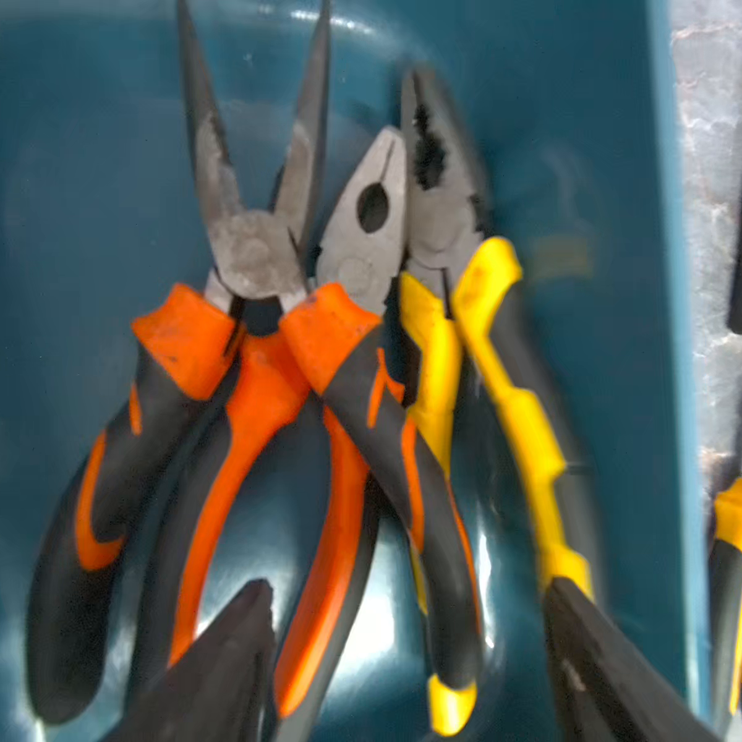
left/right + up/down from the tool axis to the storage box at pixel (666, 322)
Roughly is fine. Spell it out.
right five centimetres, up six centimetres

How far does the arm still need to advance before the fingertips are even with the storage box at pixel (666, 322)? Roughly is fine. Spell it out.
one centimetre

